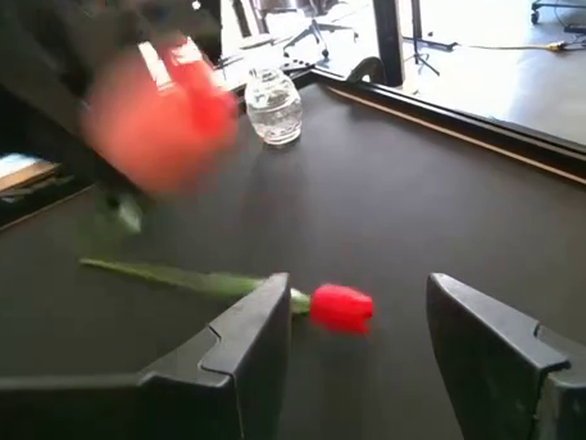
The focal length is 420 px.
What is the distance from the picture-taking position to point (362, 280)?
351 millimetres

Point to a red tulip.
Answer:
(340, 307)

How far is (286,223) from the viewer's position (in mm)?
438

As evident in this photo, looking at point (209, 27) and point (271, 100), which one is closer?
point (209, 27)

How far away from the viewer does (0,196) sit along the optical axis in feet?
1.91

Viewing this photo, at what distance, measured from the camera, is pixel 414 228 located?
1.256ft

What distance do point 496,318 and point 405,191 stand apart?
367mm

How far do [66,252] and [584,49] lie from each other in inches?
124.72

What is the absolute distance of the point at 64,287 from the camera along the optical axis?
444 mm

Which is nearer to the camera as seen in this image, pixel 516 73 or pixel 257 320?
pixel 257 320

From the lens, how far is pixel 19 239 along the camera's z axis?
1.793 ft

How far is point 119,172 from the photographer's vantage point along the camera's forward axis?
0.17 metres

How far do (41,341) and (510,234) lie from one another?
1.400 feet

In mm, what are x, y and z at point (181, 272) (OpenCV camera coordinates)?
(-108, 51, 418)

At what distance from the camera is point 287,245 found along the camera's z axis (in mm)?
409

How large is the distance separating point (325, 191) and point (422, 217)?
0.385 ft

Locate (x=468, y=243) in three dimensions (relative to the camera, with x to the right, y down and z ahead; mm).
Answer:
(154, 20, 353)

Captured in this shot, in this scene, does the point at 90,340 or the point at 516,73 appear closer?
the point at 90,340
